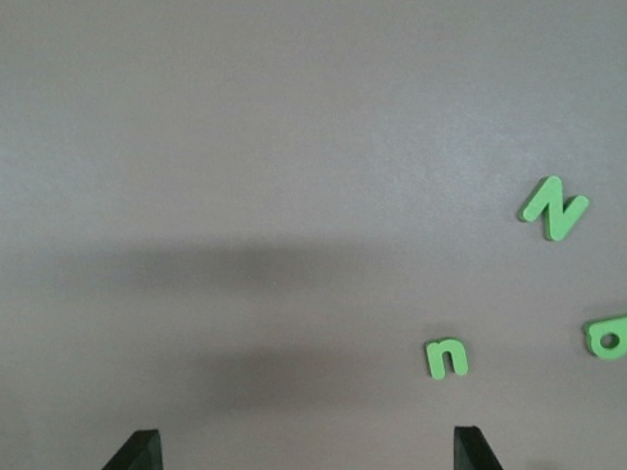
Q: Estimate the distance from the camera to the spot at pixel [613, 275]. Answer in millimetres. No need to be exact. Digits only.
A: 295
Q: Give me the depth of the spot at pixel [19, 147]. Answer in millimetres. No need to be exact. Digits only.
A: 333
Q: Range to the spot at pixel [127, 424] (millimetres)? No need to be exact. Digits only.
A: 334
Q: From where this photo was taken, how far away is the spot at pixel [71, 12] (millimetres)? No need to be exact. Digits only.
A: 325
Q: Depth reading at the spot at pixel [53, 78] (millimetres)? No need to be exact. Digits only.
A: 328
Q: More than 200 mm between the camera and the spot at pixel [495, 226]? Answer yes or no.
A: yes
